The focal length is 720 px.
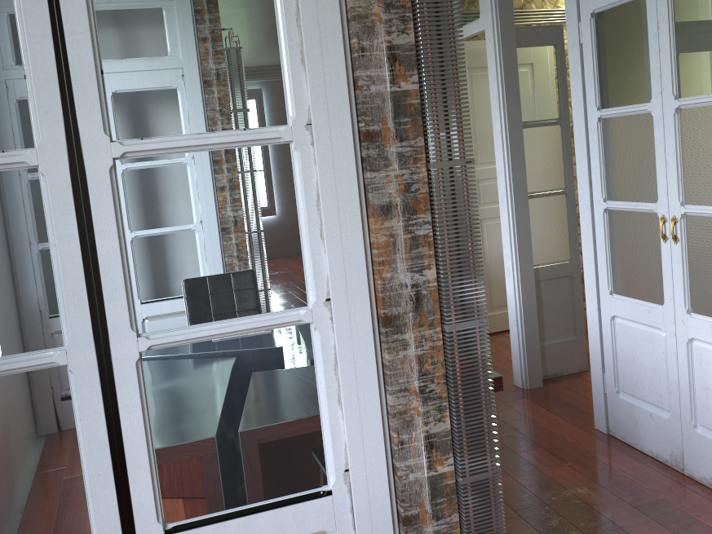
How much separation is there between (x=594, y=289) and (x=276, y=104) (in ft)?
7.94

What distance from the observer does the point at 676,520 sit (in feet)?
9.39

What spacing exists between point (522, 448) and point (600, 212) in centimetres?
122

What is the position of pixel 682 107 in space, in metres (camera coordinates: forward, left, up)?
(2.87, -1.31, 0.64)

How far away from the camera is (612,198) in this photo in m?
3.38

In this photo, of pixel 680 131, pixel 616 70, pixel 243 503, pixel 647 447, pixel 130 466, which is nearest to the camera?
pixel 130 466

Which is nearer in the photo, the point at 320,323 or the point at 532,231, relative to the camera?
the point at 320,323

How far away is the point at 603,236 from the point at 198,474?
8.00ft

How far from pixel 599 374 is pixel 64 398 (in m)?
2.80

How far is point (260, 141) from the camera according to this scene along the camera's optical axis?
1.64 metres

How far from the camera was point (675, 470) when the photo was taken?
10.7 feet

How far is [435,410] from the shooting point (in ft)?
5.99

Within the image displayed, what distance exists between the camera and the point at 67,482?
1.61 m

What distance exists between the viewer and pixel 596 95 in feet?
11.0

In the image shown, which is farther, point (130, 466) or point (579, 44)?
point (579, 44)

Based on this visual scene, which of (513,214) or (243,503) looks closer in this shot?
(243,503)

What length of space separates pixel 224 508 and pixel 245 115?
0.92 metres

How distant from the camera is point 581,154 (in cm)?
352

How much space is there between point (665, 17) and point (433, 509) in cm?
217

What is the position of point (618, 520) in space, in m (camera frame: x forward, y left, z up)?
(2.90, -1.03, -0.99)

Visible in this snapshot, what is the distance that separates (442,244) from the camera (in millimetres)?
1753

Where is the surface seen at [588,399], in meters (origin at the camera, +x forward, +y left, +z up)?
(4.20, -1.33, -0.75)

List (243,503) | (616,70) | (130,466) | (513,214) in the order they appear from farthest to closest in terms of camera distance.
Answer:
(513,214)
(616,70)
(243,503)
(130,466)
